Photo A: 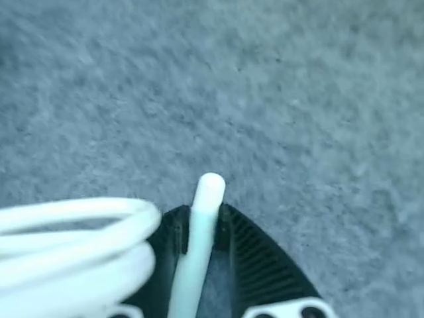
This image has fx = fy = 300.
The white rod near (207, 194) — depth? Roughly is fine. Around 12 centimetres
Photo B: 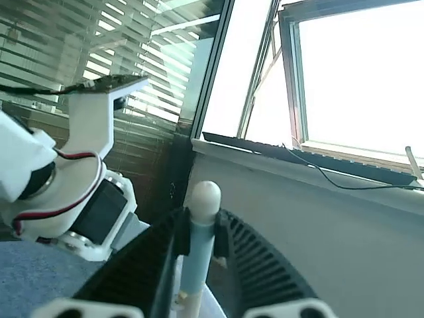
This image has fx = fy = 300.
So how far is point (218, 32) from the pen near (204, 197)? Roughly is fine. Around 83 centimetres
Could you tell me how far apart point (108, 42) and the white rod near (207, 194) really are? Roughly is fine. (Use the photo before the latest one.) Around 8 centimetres
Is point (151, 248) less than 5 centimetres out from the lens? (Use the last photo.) No
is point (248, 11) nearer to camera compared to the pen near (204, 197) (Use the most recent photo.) No
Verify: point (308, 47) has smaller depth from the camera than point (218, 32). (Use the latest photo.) No
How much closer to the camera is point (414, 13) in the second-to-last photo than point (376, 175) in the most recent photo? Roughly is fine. 35 centimetres
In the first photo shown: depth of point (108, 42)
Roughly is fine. Around 13 centimetres
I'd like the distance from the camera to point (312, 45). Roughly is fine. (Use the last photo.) Around 102 centimetres
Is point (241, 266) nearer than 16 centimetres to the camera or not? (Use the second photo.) Yes
